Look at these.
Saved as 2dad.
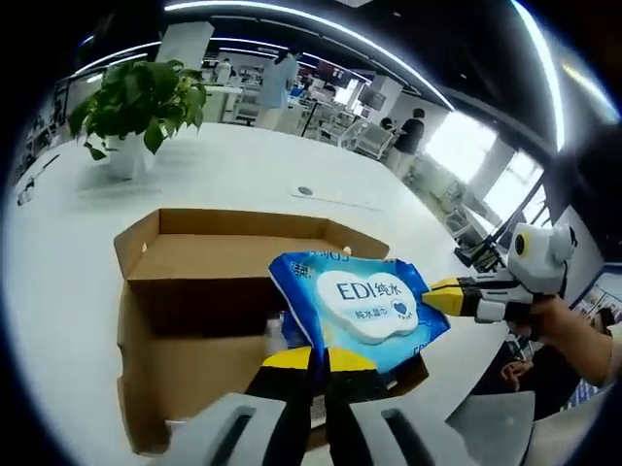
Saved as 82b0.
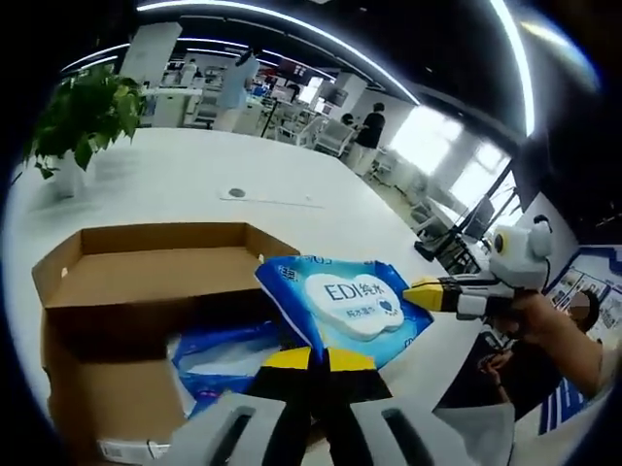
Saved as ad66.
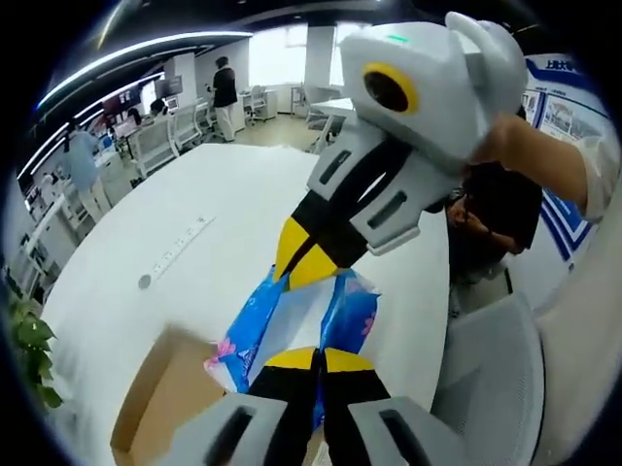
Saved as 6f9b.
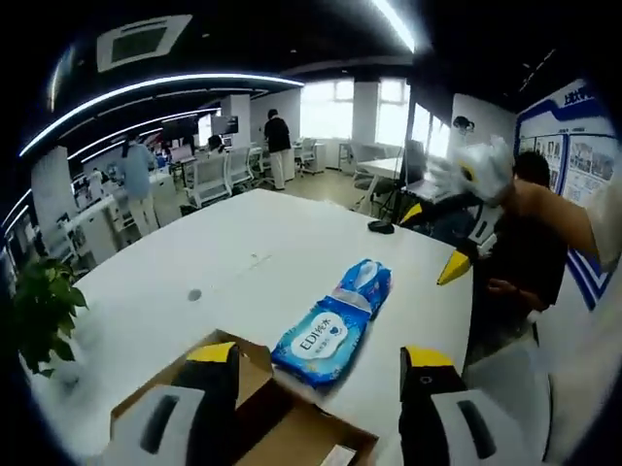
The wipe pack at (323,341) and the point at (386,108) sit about 466.6 centimetres from each other.
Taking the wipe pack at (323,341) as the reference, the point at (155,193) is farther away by 165.0 centimetres.
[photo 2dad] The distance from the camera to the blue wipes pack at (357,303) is 15.1 centimetres.
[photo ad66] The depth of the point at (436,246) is 44.3 centimetres.
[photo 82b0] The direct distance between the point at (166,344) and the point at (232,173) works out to 48.8 centimetres.
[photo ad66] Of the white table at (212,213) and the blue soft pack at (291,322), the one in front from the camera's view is the blue soft pack.
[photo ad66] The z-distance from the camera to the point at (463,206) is 76.7 centimetres.
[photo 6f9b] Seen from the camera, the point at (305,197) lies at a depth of 319.4 centimetres.
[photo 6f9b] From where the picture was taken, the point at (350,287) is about 41.3 centimetres away.
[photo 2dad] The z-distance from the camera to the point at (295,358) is 9.4 centimetres.
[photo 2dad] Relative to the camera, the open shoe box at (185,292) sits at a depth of 16.3 centimetres.
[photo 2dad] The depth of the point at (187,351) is 18.0 centimetres.
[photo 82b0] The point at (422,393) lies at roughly 27.1 centimetres from the camera.
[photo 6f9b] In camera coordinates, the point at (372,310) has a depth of 39.7 centimetres.
